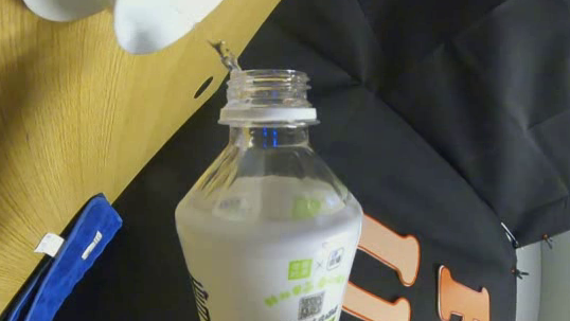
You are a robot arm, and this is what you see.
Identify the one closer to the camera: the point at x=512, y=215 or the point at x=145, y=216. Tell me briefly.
Looks like the point at x=145, y=216.

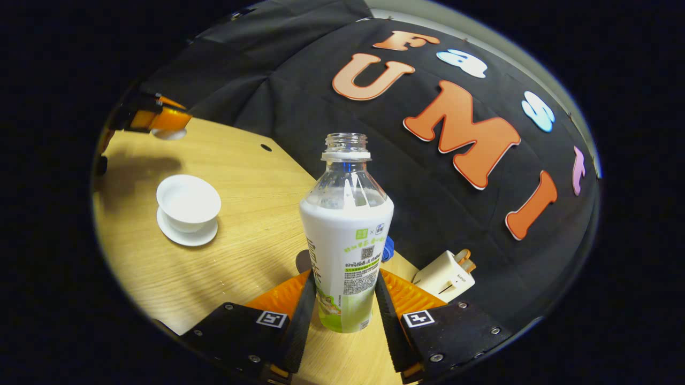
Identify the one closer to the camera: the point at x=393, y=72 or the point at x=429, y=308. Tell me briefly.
Looks like the point at x=429, y=308.

